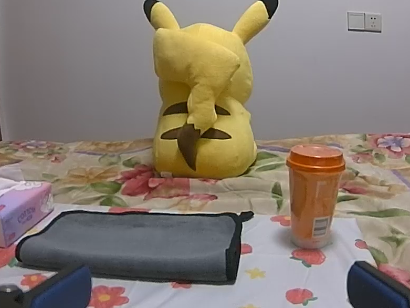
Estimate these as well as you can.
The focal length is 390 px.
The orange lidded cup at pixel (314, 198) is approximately 6.6 centimetres in width.
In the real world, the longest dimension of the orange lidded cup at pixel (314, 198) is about 14.6 centimetres.
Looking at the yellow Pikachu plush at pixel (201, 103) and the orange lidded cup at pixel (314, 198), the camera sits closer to the orange lidded cup.
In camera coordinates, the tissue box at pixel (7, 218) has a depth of 51.8 centimetres.
